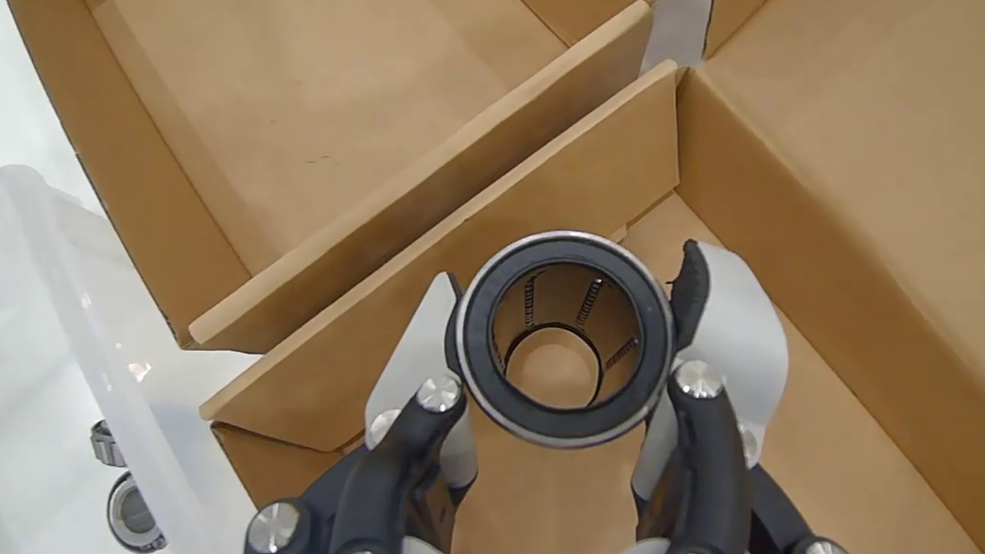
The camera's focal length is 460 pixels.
### Planning a pinch grasp: is the dark cylindrical bearing at x=578, y=284 narrower than the 3 cm finger gap?
no

### Find the distance between the dark cylindrical bearing at x=578, y=284 and the camera. Answer in cm.
11.6 cm

